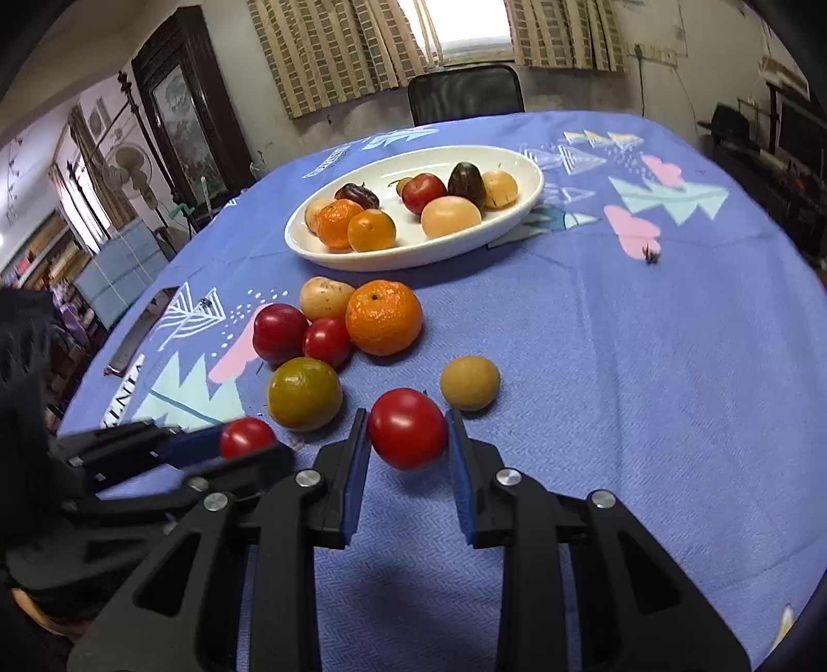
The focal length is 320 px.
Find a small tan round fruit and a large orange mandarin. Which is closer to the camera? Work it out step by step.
Small tan round fruit: pixel (469, 383), depth ≈ 13.9 cm
Large orange mandarin: pixel (383, 317), depth ≈ 17.1 cm
Comparison: 13.9 < 17.1
Closer: small tan round fruit
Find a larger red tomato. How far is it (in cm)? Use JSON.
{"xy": [407, 436], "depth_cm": 10.4}
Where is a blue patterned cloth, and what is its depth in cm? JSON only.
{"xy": [672, 362], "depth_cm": 12.9}
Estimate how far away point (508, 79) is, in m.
0.821
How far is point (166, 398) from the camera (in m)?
0.214
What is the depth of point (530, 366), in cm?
15.7
